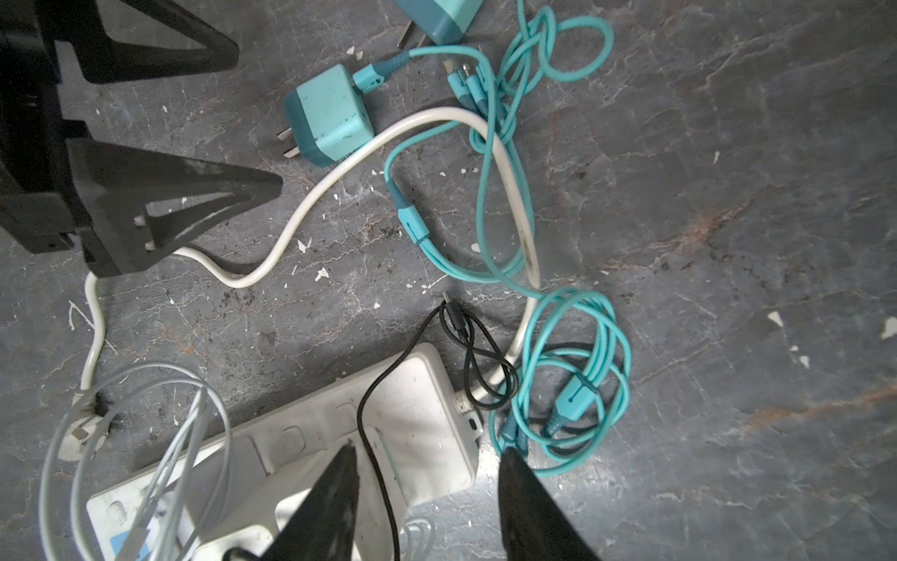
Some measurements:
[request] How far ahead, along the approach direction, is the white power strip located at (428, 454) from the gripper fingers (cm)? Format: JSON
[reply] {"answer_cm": 5.8}
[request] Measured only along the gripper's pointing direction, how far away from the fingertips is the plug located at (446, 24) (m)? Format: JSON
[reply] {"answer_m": 0.153}
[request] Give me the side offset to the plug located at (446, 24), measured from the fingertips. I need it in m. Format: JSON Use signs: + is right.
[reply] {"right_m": 0.013}
